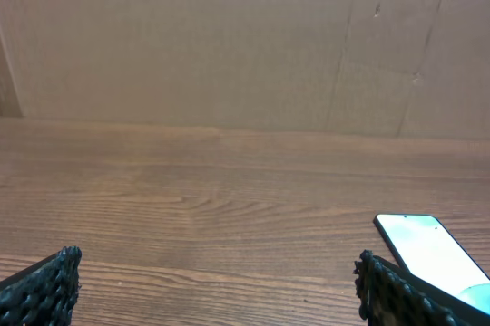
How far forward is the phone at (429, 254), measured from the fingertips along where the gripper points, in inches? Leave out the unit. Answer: 6.6
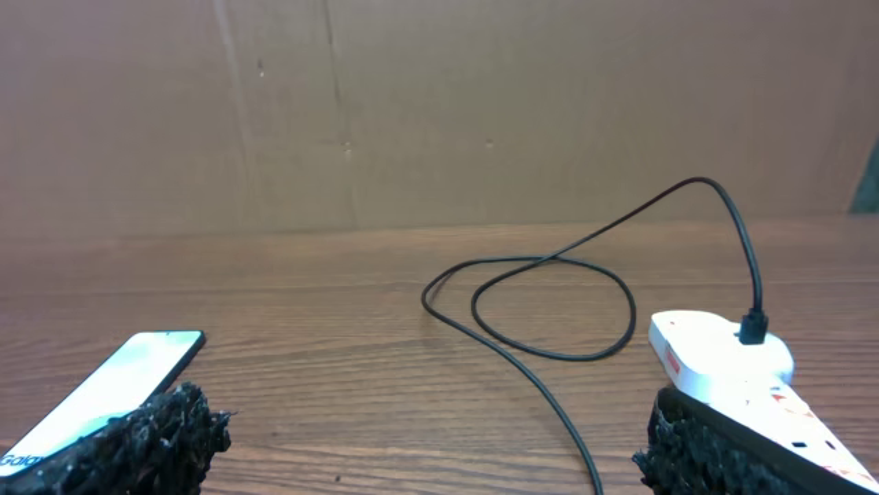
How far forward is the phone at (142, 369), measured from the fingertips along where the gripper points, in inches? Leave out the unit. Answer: 9.2
